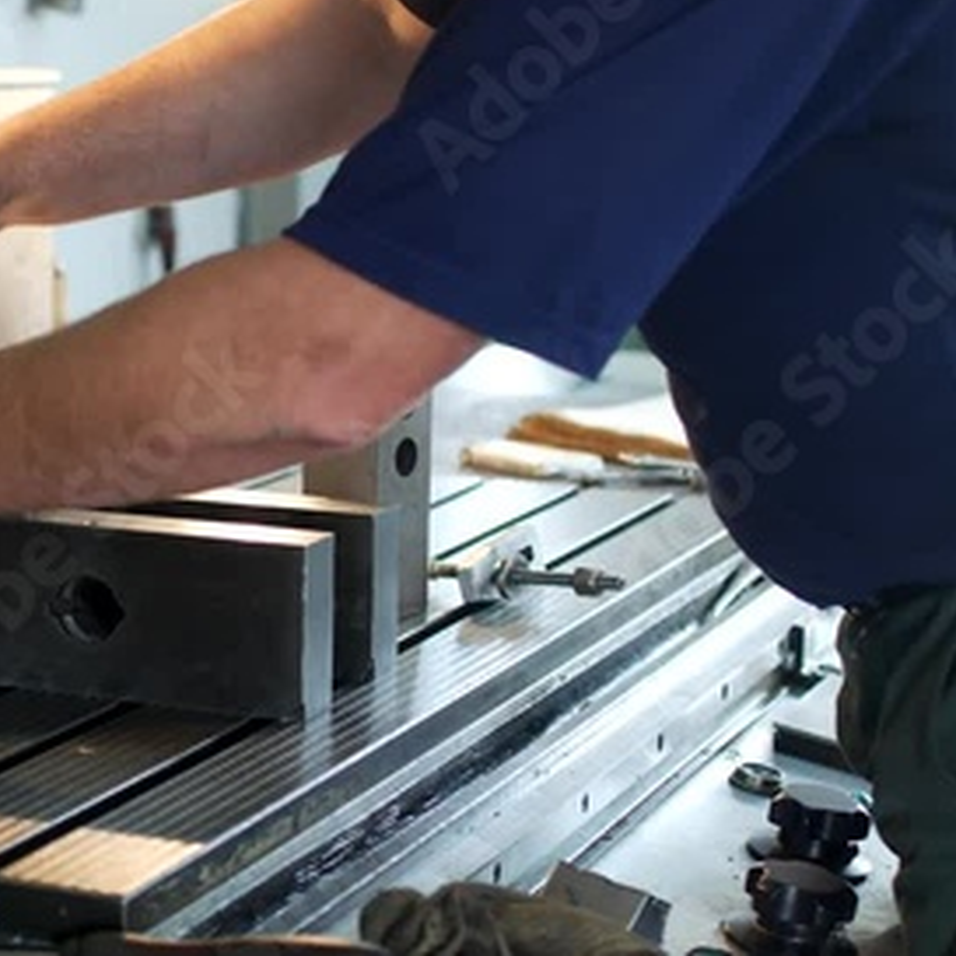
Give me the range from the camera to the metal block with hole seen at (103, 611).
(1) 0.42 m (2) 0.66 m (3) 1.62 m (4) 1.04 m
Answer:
3
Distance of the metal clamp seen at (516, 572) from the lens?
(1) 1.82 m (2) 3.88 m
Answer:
1
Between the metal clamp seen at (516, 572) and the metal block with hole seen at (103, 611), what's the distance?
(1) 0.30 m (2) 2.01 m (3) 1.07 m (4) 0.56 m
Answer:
1
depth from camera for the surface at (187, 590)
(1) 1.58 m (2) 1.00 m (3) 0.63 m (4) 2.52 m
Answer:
1
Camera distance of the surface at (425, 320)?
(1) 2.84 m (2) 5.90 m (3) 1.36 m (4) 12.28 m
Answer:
3
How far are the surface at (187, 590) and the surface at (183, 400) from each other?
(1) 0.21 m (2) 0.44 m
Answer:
1
